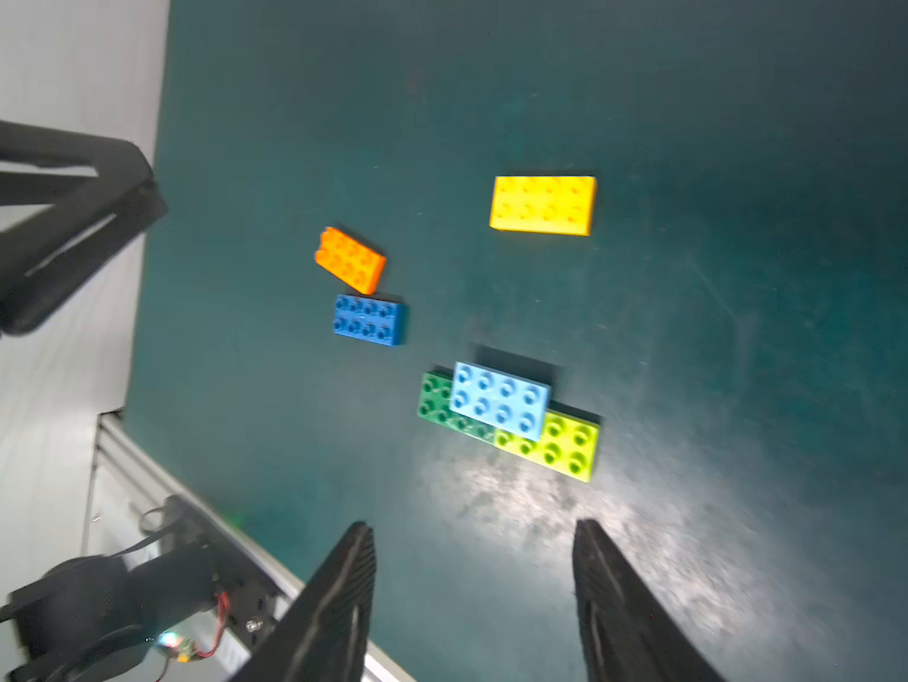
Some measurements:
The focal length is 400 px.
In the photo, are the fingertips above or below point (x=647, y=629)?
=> above
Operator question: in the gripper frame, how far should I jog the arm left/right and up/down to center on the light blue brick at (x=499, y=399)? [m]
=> right by 0.027; down by 0.070
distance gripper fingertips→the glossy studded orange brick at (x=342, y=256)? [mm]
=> 283
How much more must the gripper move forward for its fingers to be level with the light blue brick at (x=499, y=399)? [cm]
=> 15.0
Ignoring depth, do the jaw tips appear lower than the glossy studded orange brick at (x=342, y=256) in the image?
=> yes
